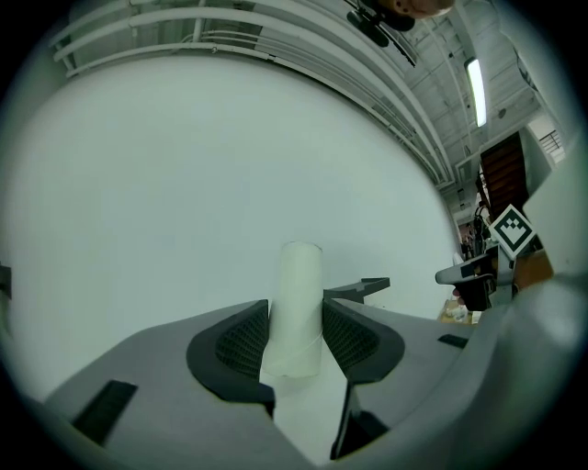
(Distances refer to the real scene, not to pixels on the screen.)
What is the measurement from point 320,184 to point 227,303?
397 millimetres

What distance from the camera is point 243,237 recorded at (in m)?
0.278

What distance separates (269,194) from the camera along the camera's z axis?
0.330 meters

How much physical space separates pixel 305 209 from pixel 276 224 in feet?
0.312

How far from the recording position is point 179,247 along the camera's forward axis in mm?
218

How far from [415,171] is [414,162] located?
411 mm

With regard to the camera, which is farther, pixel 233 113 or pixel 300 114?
pixel 300 114

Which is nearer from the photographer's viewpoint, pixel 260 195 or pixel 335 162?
pixel 260 195

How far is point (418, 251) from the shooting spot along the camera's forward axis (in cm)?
66.2

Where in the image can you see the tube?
[296, 307]

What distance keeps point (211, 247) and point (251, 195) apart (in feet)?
0.478

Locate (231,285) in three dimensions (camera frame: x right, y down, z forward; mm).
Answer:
(-123, 100, 243)

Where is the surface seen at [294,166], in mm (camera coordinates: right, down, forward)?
(-2, -200, 391)

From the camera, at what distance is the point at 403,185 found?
83.9 centimetres

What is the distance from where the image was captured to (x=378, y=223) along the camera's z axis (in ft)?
1.644

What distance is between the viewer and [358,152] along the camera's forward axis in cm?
62.8

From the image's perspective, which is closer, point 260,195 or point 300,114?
point 260,195

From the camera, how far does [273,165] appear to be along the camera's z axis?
359 mm
